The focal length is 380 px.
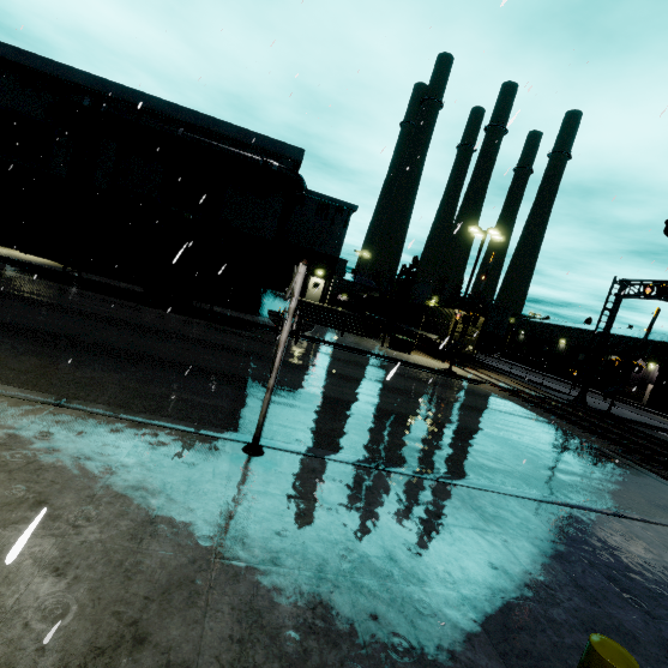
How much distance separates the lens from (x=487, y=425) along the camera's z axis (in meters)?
13.4

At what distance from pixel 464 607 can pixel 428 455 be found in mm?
4934

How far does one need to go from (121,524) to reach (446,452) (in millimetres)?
7397

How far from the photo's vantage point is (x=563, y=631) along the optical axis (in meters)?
3.80

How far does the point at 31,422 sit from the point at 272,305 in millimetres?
24888

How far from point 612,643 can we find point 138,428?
5354 millimetres

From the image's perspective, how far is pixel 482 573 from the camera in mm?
4345

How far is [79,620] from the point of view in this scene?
2.47 m

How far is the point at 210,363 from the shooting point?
10.8 metres

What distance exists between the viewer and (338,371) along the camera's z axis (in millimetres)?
15346

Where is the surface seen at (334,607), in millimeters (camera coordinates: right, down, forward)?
(-4, 2347, 3233)

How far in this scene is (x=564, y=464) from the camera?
11124 millimetres

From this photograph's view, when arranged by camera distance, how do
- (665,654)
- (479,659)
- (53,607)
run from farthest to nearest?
(665,654) > (479,659) > (53,607)

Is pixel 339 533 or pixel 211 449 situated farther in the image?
pixel 211 449

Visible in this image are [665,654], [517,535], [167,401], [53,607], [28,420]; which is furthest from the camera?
[167,401]

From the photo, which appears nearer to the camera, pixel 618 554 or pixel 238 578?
pixel 238 578

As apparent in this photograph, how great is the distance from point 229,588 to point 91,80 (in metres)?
27.2

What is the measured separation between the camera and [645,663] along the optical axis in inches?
146

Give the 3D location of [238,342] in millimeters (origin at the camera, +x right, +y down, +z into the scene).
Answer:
(-3872, 375, 15259)

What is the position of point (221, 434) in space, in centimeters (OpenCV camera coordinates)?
(-175, 157, 584)

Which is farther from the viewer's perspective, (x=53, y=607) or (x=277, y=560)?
(x=277, y=560)

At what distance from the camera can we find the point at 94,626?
2.46 metres

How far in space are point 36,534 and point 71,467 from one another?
1.08m
